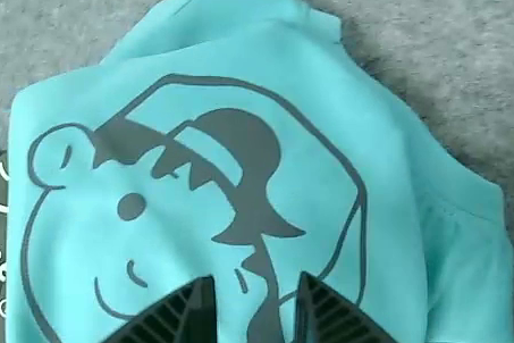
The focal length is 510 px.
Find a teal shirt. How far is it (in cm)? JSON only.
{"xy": [228, 149], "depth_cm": 19.3}
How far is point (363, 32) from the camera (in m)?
0.281
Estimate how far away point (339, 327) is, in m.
0.108
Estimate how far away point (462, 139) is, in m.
0.259
